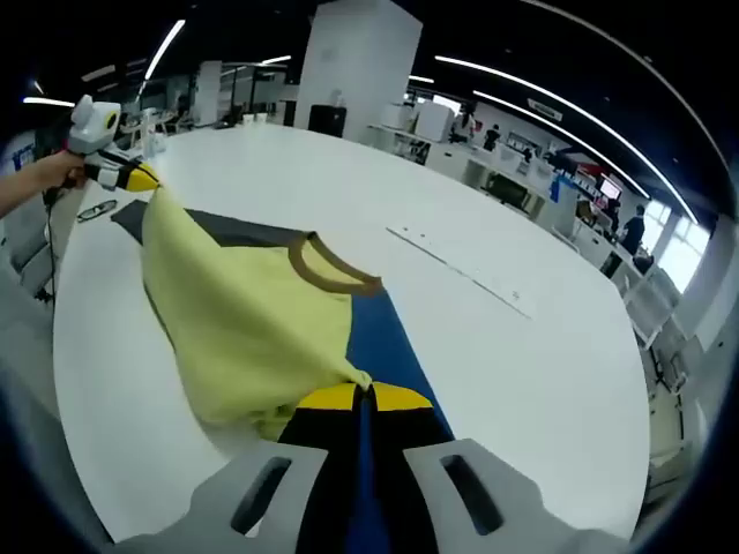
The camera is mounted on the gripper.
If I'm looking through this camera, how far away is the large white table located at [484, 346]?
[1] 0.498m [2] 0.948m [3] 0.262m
[3] 0.262m
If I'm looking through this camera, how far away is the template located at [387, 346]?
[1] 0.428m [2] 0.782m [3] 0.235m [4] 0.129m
[3] 0.235m
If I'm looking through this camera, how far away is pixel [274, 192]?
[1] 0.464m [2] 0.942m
[1] 0.464m
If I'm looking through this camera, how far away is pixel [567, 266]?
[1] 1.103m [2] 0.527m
[2] 0.527m
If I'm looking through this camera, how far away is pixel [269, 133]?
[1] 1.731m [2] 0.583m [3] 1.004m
[3] 1.004m
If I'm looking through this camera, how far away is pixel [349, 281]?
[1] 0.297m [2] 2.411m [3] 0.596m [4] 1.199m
[1] 0.297m
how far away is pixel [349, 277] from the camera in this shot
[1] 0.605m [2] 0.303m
[2] 0.303m
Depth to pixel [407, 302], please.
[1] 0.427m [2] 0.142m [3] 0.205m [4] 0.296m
[4] 0.296m
